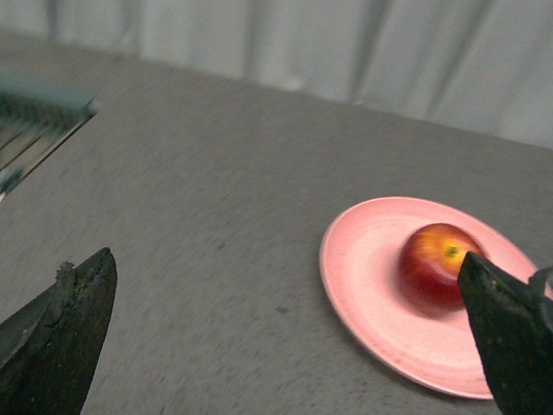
<question>To aim at the plate located at (365,295), where should the TCP go, across and up or down?
1: 10.7 centimetres right / 22.8 centimetres down 2: 10.7 centimetres left / 22.8 centimetres down 3: 10.7 centimetres right / 22.8 centimetres up 4: 10.7 centimetres left / 22.8 centimetres up</question>
<answer>1</answer>
<question>how far ahead along the gripper direction is the apple
1: 20.6 centimetres 2: 9.7 centimetres 3: 43.8 centimetres 4: 93.1 centimetres</question>
<answer>1</answer>
<question>How far does the apple sit to either side of the jaws?
1: 15.5 centimetres left 2: 15.5 centimetres right</question>
<answer>2</answer>
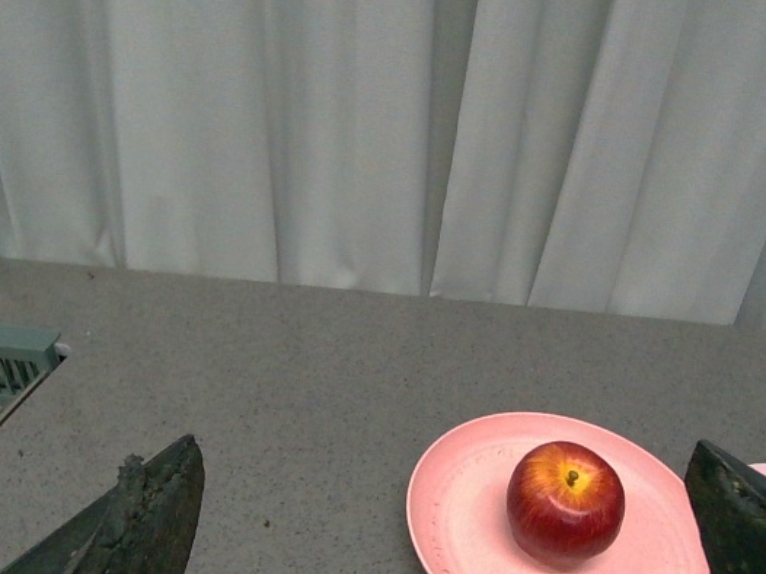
<question>To aim at the apple, where should the TCP go, across and up or down?
1: 11.0 centimetres left / 21.1 centimetres up 2: 11.0 centimetres left / 21.1 centimetres down 3: 11.0 centimetres right / 21.1 centimetres up 4: 11.0 centimetres right / 21.1 centimetres down</question>
<answer>4</answer>
<question>how far ahead along the gripper direction is the apple
1: 35.3 centimetres 2: 11.7 centimetres 3: 61.3 centimetres 4: 20.3 centimetres</question>
<answer>4</answer>
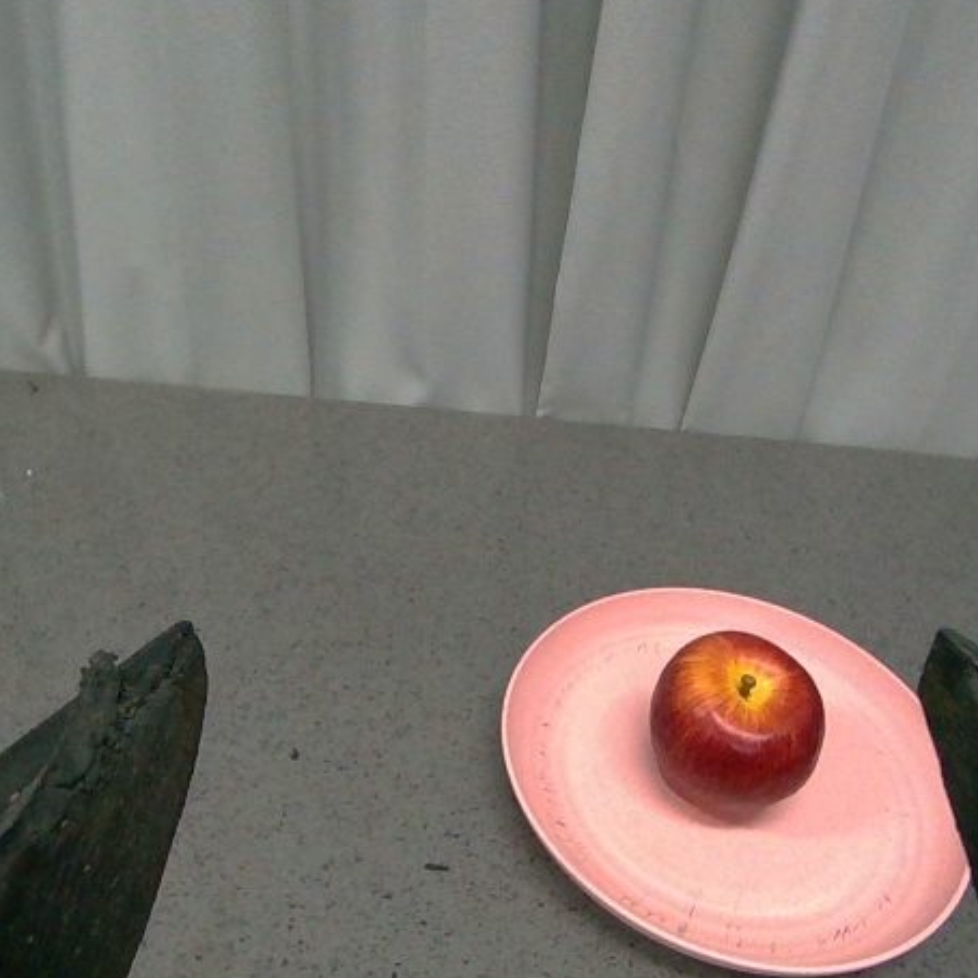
<question>To aim at the plate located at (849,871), where should the TCP go, across and up or down?
1: 16.2 centimetres left / 27.8 centimetres up 2: 16.2 centimetres right / 27.8 centimetres up 3: 16.2 centimetres left / 27.8 centimetres down 4: 16.2 centimetres right / 27.8 centimetres down</question>
<answer>4</answer>
<question>how far ahead along the gripper direction is the apple
1: 21.2 centimetres 2: 13.6 centimetres</question>
<answer>1</answer>
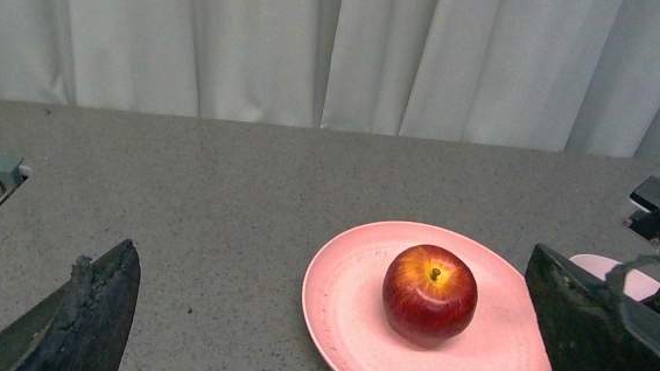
<question>To aim at the apple, where should the TCP go, across and up or down?
1: 10.9 centimetres left / 20.9 centimetres down 2: 10.9 centimetres right / 20.9 centimetres down 3: 10.9 centimetres right / 20.9 centimetres up 4: 10.9 centimetres left / 20.9 centimetres up</question>
<answer>2</answer>
<question>how far ahead along the gripper direction is the apple
1: 33.6 centimetres 2: 20.4 centimetres</question>
<answer>2</answer>
